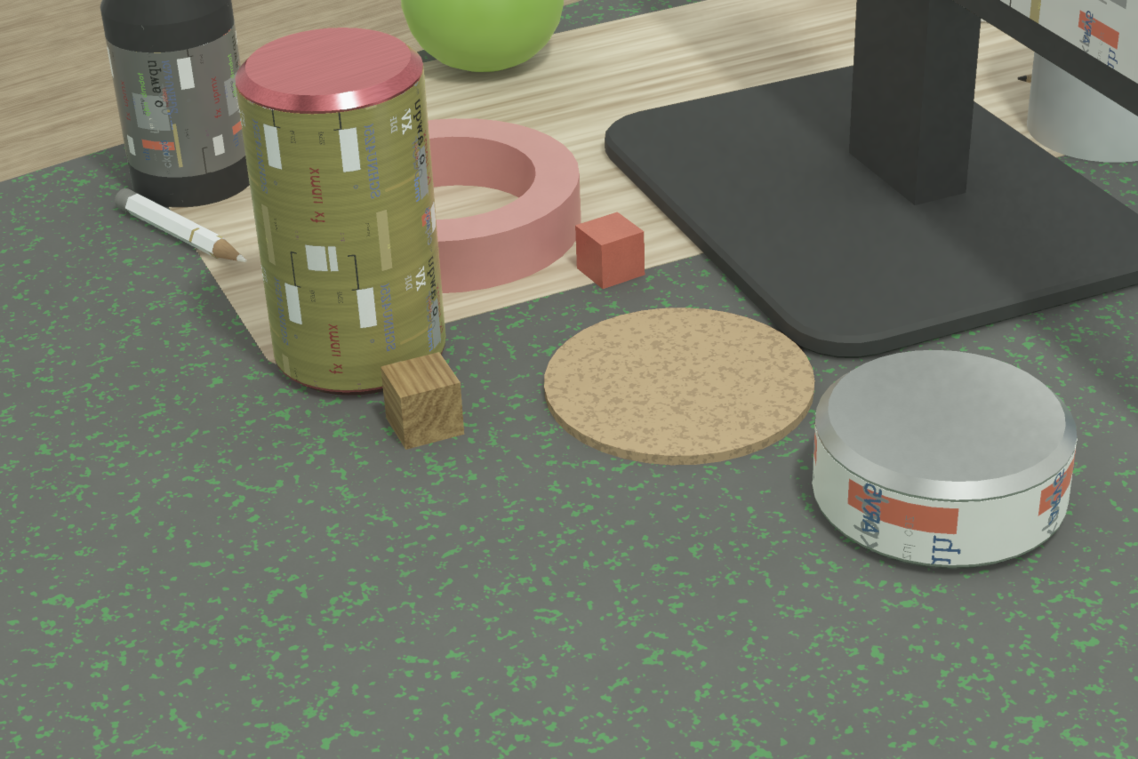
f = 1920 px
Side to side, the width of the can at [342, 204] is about 6cm.
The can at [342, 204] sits 67cm from the camera.
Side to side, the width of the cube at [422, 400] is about 3cm.
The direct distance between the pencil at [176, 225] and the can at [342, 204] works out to 17cm.
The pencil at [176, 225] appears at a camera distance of 82cm.
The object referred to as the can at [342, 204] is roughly 13cm long.
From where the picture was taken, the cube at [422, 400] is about 68cm away.
